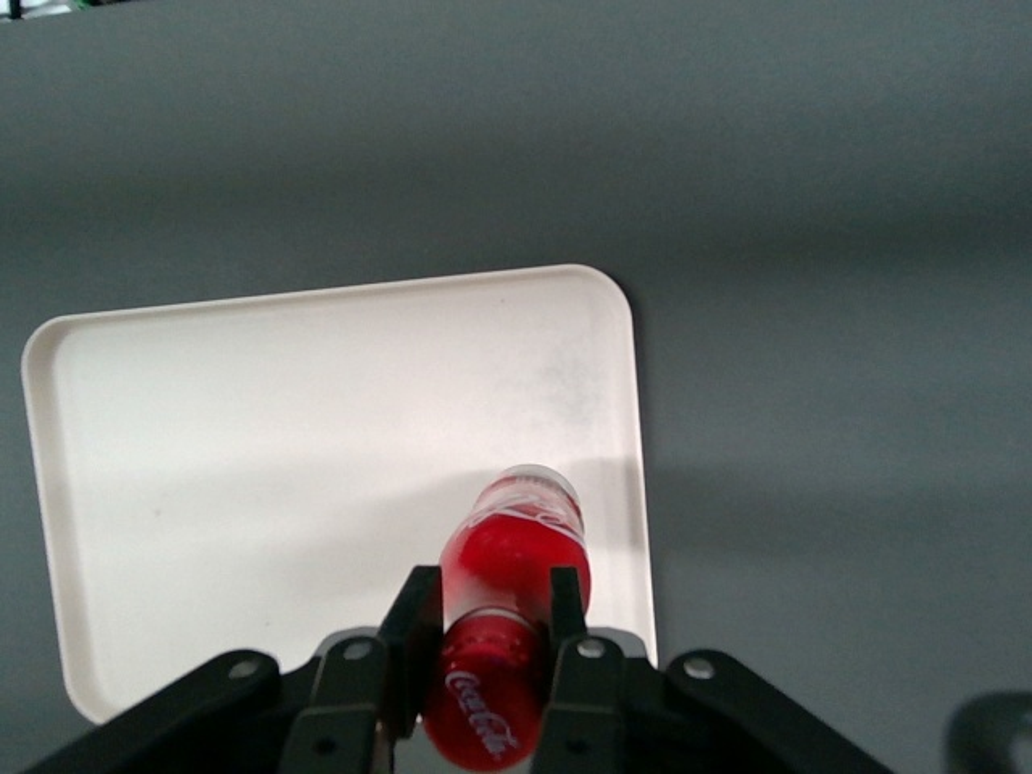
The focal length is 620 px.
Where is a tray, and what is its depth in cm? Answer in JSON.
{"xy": [252, 460], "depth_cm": 38.7}
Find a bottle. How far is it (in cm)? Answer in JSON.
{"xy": [521, 531], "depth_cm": 19.8}
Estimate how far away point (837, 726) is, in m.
0.366
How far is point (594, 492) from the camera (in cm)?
36.9
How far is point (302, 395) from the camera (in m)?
0.381
